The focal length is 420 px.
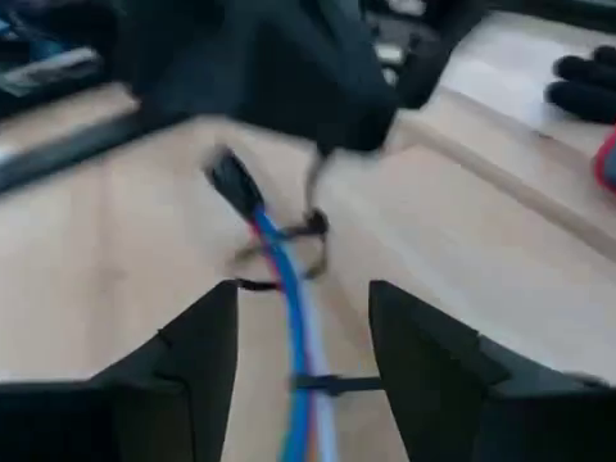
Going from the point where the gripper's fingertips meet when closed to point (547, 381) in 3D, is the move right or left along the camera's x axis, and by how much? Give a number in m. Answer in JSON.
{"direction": "right", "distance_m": 0.032}

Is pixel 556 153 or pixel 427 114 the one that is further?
pixel 427 114

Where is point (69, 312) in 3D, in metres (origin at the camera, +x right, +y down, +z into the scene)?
(-0.128, 0.044, 0.212)

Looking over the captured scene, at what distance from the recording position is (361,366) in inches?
6.80

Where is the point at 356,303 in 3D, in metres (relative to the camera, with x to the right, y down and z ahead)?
(0.022, 0.034, 0.196)

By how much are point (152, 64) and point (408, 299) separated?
3.77 inches

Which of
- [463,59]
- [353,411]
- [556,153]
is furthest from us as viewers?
[463,59]

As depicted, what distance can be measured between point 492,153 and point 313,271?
13.9cm

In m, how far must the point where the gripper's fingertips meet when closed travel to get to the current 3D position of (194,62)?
0.074

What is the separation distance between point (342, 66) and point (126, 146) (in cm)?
30.5

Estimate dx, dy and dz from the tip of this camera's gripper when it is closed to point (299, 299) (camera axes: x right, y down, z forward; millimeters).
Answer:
(-6, 15, 91)

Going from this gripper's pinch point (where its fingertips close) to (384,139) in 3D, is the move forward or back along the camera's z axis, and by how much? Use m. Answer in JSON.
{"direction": "back", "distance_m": 0.025}

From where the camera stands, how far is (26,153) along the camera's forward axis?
34.9 cm

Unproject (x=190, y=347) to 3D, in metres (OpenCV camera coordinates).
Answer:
(-0.019, 0.019, 0.066)

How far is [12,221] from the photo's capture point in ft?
0.930

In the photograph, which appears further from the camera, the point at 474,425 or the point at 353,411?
the point at 353,411

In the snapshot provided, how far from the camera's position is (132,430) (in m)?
0.037

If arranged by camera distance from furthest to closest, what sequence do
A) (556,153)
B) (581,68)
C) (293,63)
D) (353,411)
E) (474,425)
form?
(581,68), (556,153), (353,411), (293,63), (474,425)

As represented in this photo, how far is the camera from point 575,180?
236 mm

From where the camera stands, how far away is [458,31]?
170 mm

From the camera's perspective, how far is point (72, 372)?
0.185m

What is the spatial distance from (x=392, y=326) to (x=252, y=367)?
0.101m

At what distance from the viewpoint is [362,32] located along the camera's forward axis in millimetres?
92

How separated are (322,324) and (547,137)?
0.190 meters

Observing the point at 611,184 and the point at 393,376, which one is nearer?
the point at 393,376

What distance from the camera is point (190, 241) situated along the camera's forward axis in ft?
0.793

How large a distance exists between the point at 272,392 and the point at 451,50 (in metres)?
0.159
